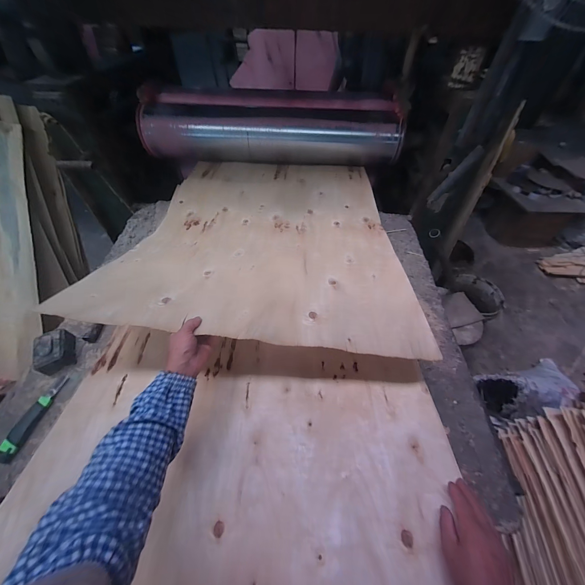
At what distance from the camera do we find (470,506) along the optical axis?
1.271ft

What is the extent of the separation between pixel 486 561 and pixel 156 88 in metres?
1.68

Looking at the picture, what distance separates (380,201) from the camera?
4.805ft

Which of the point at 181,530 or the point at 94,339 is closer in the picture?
the point at 181,530

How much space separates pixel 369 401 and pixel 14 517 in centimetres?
67.5

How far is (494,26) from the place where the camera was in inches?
31.64

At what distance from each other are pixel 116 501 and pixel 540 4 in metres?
1.27

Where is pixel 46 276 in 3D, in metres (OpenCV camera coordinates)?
(-1.158, -0.074, 1.199)

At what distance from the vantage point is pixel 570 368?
156.4 centimetres

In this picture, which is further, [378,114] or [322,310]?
[378,114]

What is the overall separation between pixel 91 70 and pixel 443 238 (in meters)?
1.57

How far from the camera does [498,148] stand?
2.857 ft

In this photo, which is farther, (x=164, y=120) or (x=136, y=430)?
(x=164, y=120)

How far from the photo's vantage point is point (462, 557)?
1.151ft

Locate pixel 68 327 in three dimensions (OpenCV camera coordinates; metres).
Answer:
(-0.706, 0.112, 0.804)

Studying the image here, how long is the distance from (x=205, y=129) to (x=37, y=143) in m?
0.77

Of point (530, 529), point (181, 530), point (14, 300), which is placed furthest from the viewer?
point (14, 300)

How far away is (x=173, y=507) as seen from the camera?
1.473 feet

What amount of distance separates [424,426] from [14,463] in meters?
0.90

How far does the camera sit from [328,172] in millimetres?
1168

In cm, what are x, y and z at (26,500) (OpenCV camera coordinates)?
(-47.0, 36.7, 45.0)

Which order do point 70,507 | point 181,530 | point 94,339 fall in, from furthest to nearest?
1. point 94,339
2. point 181,530
3. point 70,507

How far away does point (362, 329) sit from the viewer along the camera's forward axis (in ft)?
1.85
